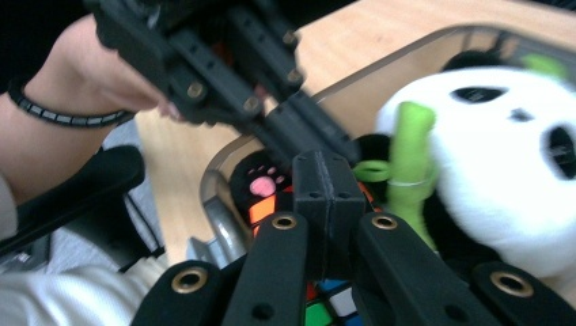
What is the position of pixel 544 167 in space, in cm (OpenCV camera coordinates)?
(12.7, 0.3, 14.5)

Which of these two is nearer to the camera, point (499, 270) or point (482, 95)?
point (499, 270)

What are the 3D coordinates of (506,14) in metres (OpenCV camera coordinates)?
(0.324, -0.220, 0.434)

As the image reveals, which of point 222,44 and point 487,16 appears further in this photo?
point 487,16

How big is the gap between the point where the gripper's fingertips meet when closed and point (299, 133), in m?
0.024

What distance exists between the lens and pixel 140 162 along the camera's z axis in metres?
0.397

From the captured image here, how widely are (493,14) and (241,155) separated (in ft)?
1.559

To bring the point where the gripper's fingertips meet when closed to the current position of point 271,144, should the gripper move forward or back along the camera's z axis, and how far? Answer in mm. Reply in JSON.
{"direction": "forward", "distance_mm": 21}

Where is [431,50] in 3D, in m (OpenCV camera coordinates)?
(0.104, -0.081, 0.213)

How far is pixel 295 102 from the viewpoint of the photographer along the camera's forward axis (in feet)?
0.433

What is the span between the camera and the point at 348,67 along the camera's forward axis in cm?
43.5

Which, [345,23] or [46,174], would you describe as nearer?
[46,174]

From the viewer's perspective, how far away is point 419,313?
47 millimetres

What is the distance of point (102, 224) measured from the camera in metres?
0.424

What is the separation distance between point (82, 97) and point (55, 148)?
2.97 inches

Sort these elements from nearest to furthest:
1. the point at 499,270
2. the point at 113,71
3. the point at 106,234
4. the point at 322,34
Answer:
the point at 499,270 → the point at 113,71 → the point at 106,234 → the point at 322,34

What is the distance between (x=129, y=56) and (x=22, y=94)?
171mm

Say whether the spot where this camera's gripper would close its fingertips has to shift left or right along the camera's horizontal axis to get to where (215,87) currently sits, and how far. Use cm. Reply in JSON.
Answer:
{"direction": "left", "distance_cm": 4.0}

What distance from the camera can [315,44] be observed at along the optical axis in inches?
19.56

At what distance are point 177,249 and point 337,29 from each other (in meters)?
0.436

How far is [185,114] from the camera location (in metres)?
0.135

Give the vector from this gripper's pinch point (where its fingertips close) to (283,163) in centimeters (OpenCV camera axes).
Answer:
(-1.1, -0.6, 2.1)

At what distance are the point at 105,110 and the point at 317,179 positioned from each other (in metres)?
0.219

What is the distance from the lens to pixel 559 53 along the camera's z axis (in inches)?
7.20

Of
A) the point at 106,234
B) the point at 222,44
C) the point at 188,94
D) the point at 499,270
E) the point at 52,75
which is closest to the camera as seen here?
the point at 499,270

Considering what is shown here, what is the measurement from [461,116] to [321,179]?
0.381 feet

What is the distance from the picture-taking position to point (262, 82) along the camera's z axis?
0.479 ft
